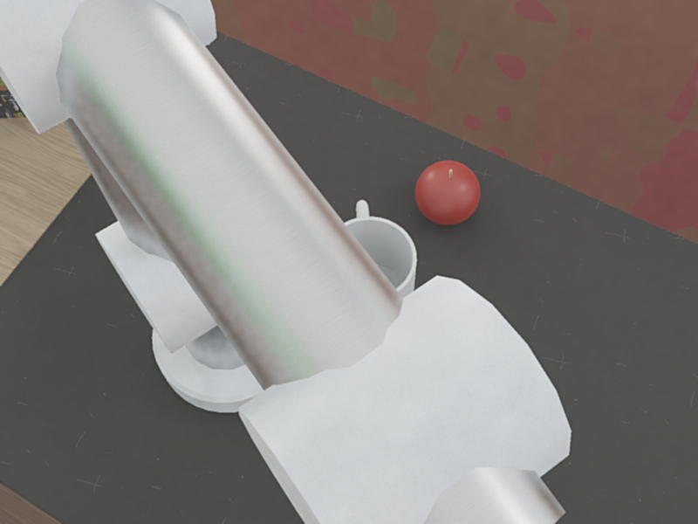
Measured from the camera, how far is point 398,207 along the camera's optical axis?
870 millimetres

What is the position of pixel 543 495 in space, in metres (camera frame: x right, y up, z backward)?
(0.084, -0.101, -0.365)

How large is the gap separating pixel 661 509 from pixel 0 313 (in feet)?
2.094

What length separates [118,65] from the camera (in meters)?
0.419

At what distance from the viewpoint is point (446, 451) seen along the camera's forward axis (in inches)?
13.75

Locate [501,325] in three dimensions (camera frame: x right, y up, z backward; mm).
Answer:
(66, -28, -368)

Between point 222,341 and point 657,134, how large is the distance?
2.556 ft

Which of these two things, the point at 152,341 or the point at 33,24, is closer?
the point at 33,24

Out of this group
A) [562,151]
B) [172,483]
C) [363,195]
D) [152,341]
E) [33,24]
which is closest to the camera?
[33,24]

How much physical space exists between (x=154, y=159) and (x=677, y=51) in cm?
85.8

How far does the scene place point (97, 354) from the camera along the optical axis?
802 mm

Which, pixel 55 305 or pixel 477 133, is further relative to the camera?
pixel 477 133

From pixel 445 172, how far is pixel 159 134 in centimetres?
45.1

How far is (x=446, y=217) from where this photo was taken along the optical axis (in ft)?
2.702

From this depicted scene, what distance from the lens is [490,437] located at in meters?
0.354

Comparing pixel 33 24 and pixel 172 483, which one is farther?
pixel 172 483

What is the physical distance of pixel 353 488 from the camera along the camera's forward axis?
33.9 cm

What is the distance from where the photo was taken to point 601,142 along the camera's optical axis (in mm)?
1274

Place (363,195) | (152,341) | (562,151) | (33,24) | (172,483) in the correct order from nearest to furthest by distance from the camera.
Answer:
1. (33,24)
2. (172,483)
3. (152,341)
4. (363,195)
5. (562,151)

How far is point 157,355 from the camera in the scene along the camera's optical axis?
30.07 inches

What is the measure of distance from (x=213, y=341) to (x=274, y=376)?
32.2cm

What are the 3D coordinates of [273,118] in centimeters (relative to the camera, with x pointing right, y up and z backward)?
(-8.3, 15.8, -92.8)

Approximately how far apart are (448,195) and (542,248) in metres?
0.115
